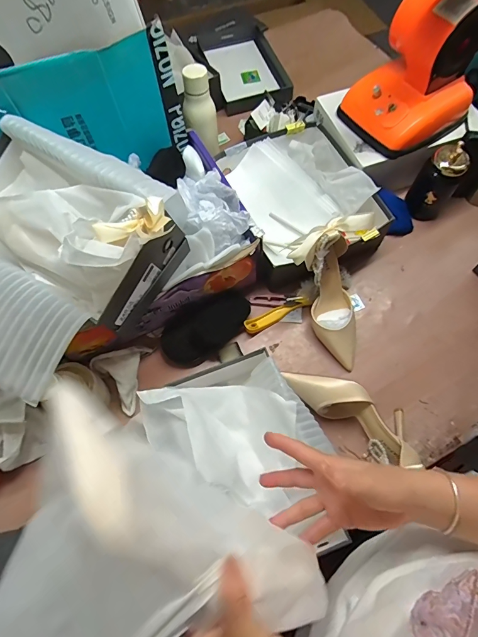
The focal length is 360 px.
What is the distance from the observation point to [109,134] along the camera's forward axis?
0.629 metres

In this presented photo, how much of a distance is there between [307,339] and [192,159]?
415 mm

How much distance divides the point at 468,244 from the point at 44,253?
786 mm

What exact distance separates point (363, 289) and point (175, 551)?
1.889ft

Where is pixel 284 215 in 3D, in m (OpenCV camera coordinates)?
(0.093, -0.210, 0.746)

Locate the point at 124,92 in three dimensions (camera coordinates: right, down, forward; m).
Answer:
(-0.184, -0.364, 0.586)

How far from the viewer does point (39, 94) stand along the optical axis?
544 mm

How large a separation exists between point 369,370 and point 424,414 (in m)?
0.114

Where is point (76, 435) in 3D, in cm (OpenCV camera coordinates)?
(-14.0, 10.1, 31.4)

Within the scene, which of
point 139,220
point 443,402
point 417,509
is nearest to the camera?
point 417,509

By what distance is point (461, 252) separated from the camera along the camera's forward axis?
0.754m

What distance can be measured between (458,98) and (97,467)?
0.896m

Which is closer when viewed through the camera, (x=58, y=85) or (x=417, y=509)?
(x=417, y=509)

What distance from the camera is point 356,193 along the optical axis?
715 millimetres

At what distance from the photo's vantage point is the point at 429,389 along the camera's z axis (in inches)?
25.45

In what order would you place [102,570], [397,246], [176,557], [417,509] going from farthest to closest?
1. [397,246]
2. [417,509]
3. [176,557]
4. [102,570]

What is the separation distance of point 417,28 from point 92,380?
80.5 cm

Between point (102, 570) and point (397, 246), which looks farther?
point (397, 246)

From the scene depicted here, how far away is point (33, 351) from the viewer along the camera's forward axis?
48.8 centimetres

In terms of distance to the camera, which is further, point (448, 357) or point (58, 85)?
point (448, 357)

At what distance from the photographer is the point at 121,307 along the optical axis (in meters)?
0.507

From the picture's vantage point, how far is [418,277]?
2.432 feet

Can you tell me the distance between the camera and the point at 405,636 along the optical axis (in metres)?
0.288
